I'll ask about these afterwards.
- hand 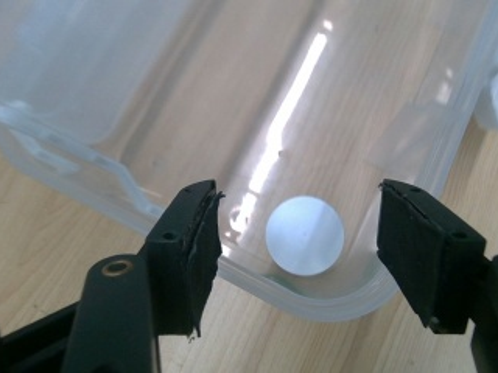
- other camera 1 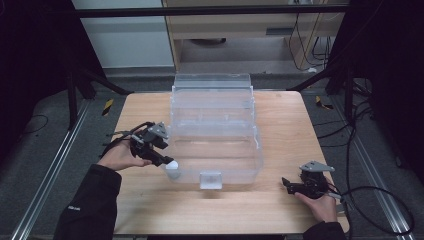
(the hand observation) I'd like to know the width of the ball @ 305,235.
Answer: 2 inches
